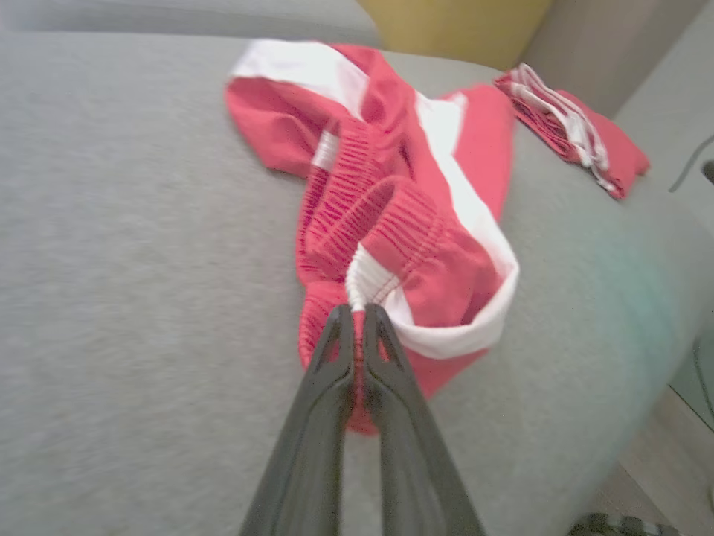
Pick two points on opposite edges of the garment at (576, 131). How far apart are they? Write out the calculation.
True size ~ 20.3 cm
Edges: (503, 76), (637, 177)
Apparent size = sqrt((637 - 503)**2 + (177 - 76)**2) = 168 px
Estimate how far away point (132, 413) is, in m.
0.13
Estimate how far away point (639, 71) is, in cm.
73.2
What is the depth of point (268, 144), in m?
0.22
